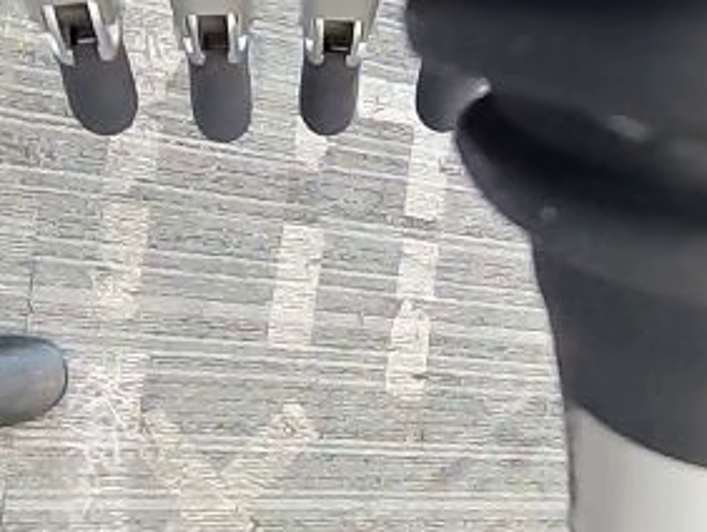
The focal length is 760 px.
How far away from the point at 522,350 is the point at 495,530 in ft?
0.499

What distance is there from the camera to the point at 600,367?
0.230ft

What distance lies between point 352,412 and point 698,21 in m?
0.573

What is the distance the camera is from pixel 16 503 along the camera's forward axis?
0.536 metres

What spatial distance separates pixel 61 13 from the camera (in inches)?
5.44

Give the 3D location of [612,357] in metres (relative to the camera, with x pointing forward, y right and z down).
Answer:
(0.068, 0.023, 0.008)

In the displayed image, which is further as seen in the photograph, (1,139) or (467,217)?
(467,217)

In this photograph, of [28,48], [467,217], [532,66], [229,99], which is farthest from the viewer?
[467,217]

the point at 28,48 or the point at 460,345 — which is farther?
the point at 460,345

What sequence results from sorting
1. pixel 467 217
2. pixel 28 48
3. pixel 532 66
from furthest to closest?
pixel 467 217
pixel 28 48
pixel 532 66

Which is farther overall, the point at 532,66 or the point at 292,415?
the point at 292,415

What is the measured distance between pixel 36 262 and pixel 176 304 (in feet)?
0.329

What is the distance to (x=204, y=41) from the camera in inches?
6.55

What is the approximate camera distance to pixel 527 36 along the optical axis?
5.8 cm

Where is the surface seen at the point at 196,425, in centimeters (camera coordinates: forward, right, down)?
(57.0, -11.3, 11.4)

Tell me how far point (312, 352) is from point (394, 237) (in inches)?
4.32

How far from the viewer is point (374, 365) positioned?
0.607 metres

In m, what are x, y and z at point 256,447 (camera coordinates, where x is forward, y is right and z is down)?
(0.586, -0.070, 0.133)

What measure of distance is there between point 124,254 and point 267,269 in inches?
4.10

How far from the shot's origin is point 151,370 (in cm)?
55.5

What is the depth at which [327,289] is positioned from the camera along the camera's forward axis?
0.588 m

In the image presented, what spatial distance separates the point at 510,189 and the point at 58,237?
1.642 ft

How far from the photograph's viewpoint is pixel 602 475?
0.243 feet
